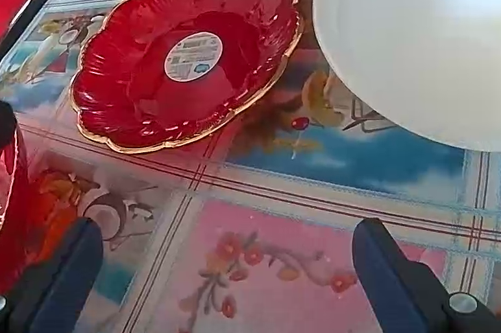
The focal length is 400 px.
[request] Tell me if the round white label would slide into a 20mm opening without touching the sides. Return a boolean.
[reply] false
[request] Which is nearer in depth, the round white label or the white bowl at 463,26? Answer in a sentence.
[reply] Between the round white label and the white bowl at 463,26, the one that comes first in depth is the white bowl.
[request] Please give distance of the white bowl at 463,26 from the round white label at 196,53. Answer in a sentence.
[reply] Taking depth into account, the white bowl at 463,26 and the round white label at 196,53 are 172mm apart.
